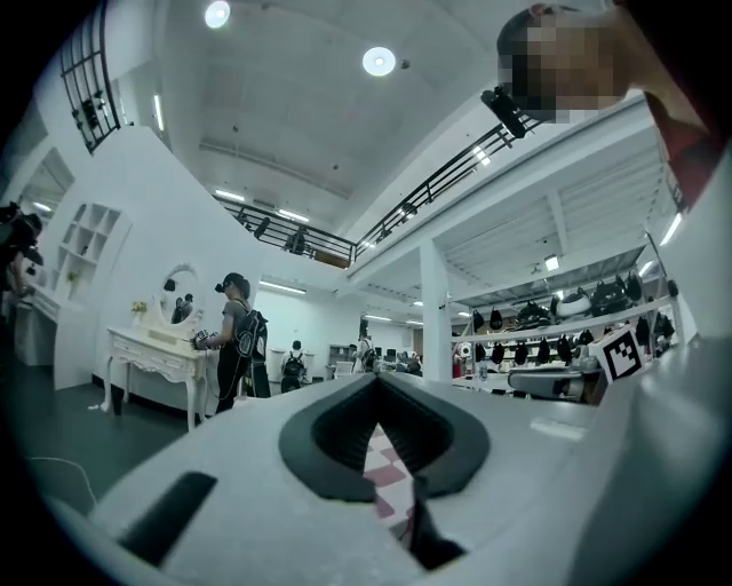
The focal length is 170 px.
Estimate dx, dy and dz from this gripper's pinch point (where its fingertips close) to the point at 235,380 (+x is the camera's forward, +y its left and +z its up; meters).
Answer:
(0.935, 1.060, -0.643)

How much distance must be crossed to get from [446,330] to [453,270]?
185.3 centimetres

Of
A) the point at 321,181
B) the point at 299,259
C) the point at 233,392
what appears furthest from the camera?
the point at 321,181

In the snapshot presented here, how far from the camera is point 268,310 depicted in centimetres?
407.6

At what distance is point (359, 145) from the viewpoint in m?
4.050

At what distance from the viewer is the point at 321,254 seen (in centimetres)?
436.9

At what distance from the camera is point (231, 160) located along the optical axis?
3994 mm

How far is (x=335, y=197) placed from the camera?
592.1cm

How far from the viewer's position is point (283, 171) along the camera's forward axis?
4.718m

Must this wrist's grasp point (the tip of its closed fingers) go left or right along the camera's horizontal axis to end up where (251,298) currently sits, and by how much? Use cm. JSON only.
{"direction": "left", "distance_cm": 133.5}

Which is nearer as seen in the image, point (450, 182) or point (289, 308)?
point (450, 182)

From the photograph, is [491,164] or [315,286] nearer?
[491,164]

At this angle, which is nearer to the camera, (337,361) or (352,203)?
(337,361)

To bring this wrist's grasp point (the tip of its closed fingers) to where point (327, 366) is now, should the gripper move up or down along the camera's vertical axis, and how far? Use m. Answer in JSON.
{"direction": "down", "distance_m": 2.018}

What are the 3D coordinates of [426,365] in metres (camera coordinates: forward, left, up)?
(1.698, -0.581, -0.794)

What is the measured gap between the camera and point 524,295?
1543mm

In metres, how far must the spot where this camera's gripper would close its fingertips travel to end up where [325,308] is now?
5.026

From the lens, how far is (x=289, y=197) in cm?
584.9

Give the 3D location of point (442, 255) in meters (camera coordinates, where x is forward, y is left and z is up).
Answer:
(2.110, -0.913, 0.450)

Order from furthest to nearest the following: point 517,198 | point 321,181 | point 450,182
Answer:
point 321,181, point 450,182, point 517,198

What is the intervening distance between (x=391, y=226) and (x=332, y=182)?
133.65 inches

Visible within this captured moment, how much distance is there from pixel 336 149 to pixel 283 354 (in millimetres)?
5736

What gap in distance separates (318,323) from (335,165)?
4795mm

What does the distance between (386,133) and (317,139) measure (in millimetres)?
1919

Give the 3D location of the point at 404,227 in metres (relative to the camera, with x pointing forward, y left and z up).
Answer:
(2.490, -0.500, 0.958)

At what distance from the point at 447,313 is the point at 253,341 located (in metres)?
1.902

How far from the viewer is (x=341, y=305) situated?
523.7 centimetres
